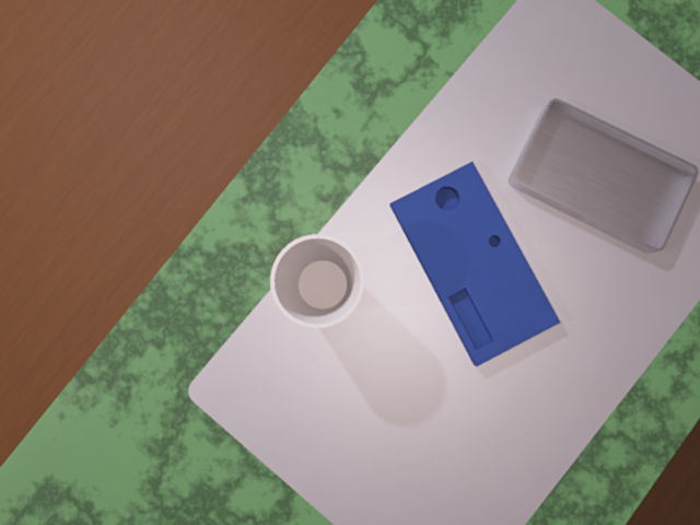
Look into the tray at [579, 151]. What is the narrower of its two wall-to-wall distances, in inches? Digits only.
3.5
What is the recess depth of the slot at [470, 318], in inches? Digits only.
0.3
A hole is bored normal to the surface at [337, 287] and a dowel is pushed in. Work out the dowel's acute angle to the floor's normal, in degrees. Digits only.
0
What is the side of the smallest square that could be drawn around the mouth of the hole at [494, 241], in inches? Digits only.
0.5
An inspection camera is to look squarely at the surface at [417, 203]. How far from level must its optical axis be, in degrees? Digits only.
90
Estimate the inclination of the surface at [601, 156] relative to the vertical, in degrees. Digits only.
90
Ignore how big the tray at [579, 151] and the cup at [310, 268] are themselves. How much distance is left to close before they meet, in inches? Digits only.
7.2
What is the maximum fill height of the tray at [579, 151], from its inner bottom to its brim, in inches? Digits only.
0.6
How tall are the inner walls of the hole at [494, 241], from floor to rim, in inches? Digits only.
0.4
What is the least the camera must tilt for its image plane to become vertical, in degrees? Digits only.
85
